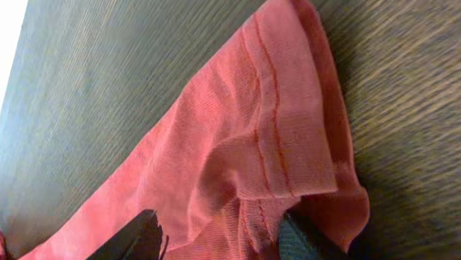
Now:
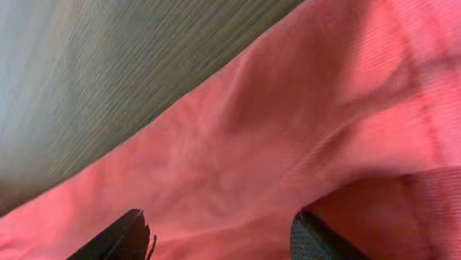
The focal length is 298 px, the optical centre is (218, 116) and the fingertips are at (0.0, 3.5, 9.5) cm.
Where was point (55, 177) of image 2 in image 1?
[63, 216]
